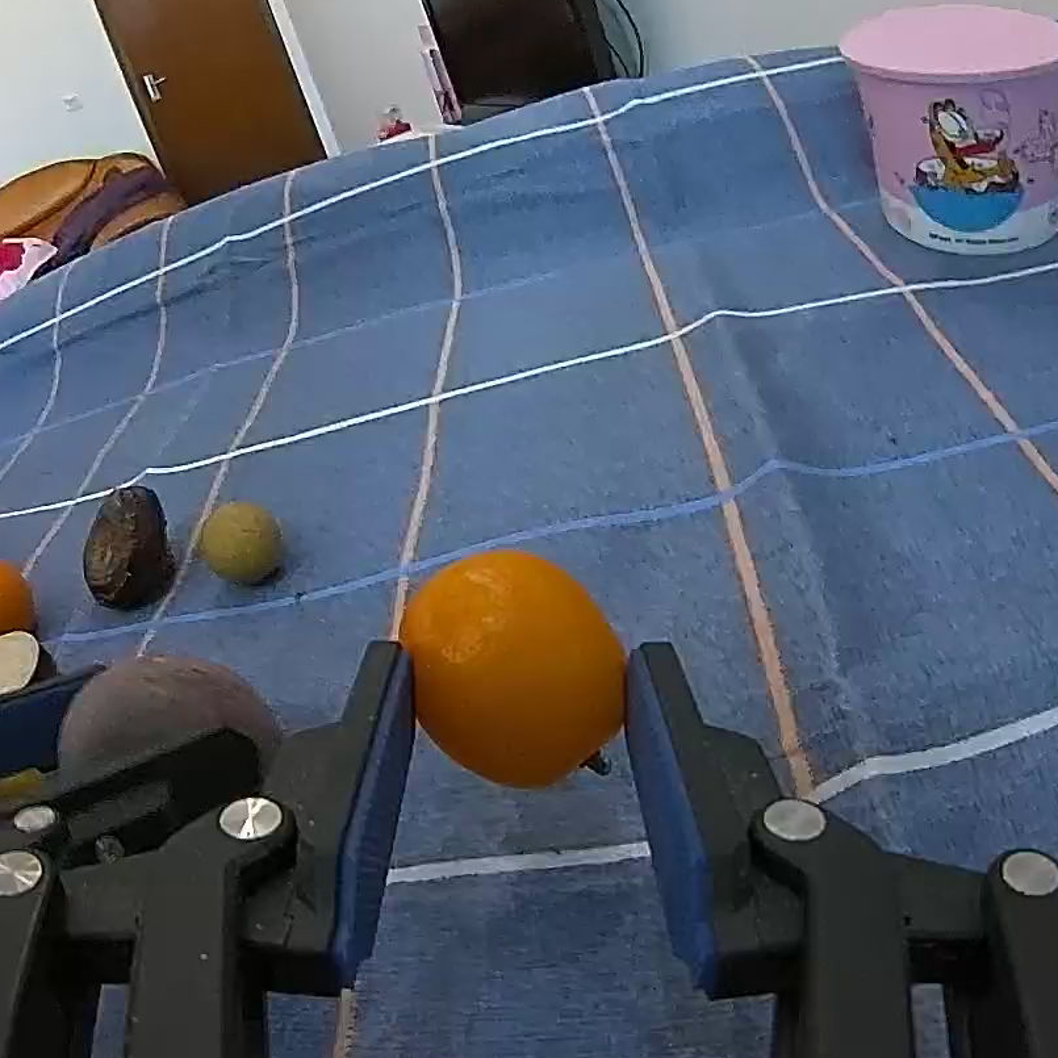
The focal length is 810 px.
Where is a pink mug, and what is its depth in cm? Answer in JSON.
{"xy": [966, 93], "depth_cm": 23.5}
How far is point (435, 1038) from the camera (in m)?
0.113
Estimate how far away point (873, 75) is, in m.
0.263
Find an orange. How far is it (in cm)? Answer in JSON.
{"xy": [521, 668], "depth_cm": 11.3}
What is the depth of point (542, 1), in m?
1.505
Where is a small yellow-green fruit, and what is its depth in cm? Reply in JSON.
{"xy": [243, 544], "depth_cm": 23.2}
